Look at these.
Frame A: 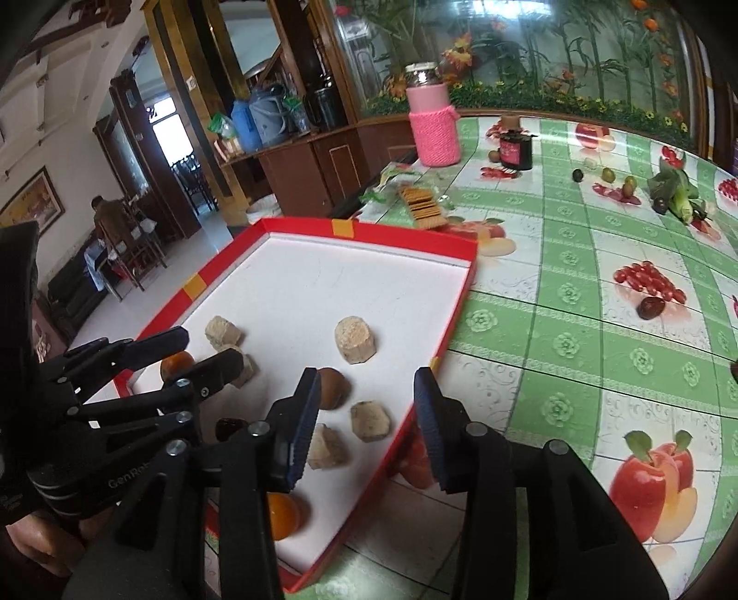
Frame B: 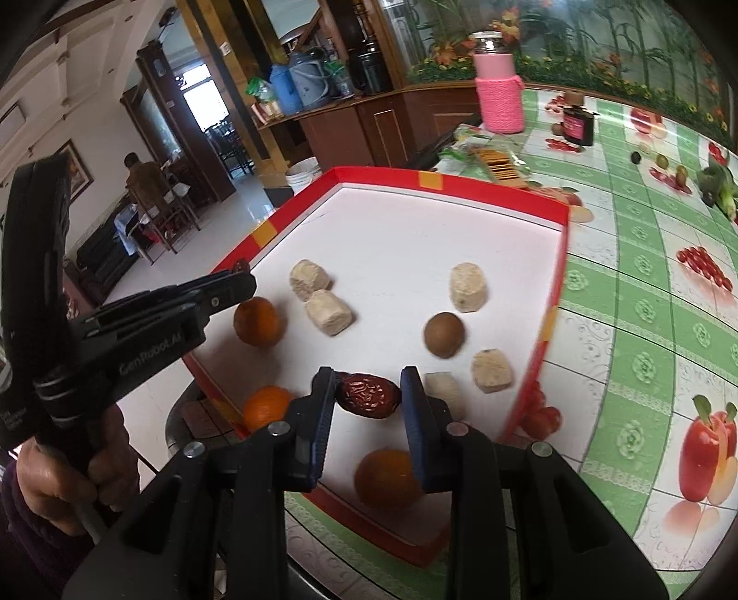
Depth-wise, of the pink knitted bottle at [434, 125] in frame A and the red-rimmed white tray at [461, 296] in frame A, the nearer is the red-rimmed white tray.
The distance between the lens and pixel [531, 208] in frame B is 20.5 cm.
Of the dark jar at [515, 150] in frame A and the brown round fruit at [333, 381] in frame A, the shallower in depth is the brown round fruit.
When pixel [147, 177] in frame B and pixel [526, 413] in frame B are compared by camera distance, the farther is pixel [147, 177] in frame B.
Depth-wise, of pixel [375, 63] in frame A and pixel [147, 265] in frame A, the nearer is pixel [375, 63] in frame A.
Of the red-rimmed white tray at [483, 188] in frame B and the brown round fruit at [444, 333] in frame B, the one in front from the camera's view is the brown round fruit.
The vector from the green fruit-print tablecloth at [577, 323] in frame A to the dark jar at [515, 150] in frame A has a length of 32.3 cm.
